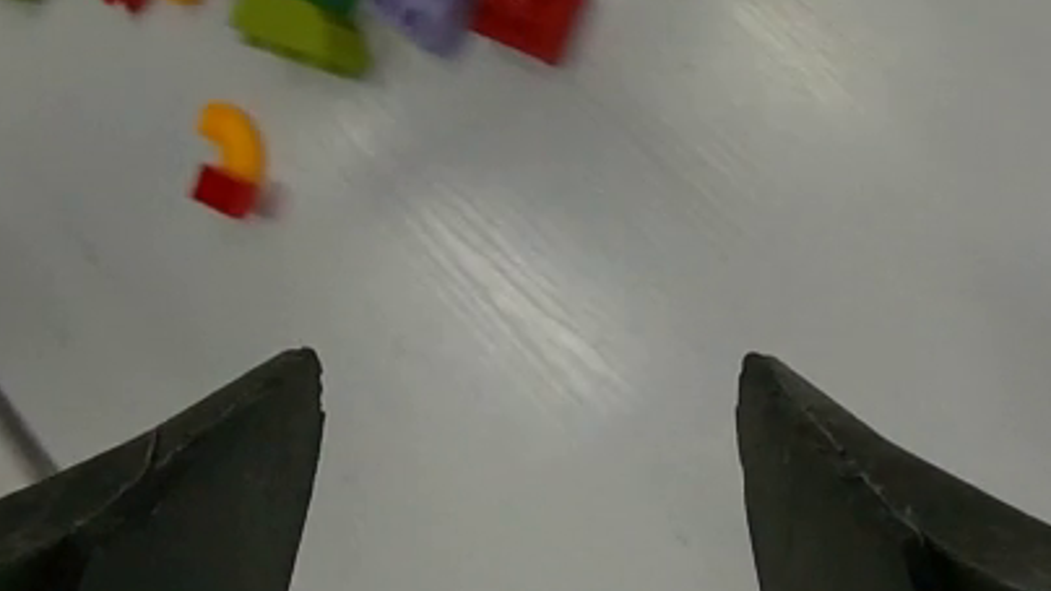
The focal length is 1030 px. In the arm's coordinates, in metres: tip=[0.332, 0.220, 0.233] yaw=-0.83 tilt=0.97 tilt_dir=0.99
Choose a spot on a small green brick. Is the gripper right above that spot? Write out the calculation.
Small green brick: at (277, 22)
Spot straight below the gripper: (767, 335)
Offset right in the picture: about -0.180 m
Offset up in the picture: about 0.119 m
Picture right, in the arm's axes = (cos(yaw), sin(yaw)) = (cos(-0.83), sin(-0.83)) = (0.675, -0.738)
Picture up, in the arm's axes = (-sin(yaw), cos(yaw)) = (0.738, 0.675)
Move = offset right * picture right + offset up * picture up = -0.180 * (0.675, -0.738) + 0.119 * (0.738, 0.675) = (-0.034, 0.213) m
Target = tip + move = (0.332, 0.220) + (-0.034, 0.213) = (0.298, 0.433) m
Length of the move = sqrt((-0.034)^2 + 0.213^2) = 0.216 m
Lined up (within 0.02 m)? 0.216 >= 0.02, so no
